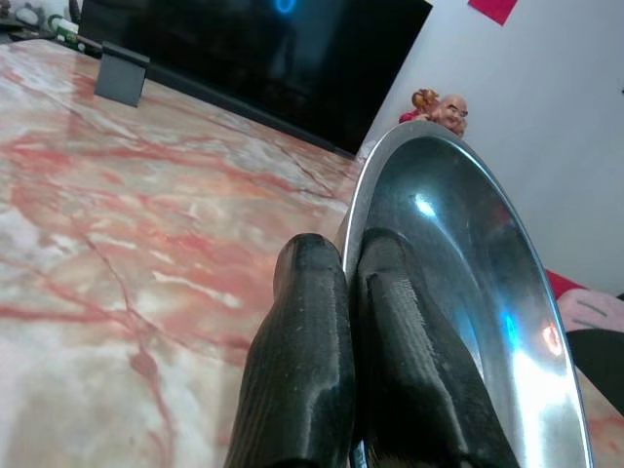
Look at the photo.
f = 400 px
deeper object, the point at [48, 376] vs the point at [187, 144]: point at [187, 144]
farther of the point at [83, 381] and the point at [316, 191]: point at [316, 191]
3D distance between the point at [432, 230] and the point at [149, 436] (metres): 0.184
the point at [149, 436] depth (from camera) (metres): 0.211
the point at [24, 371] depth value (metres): 0.211
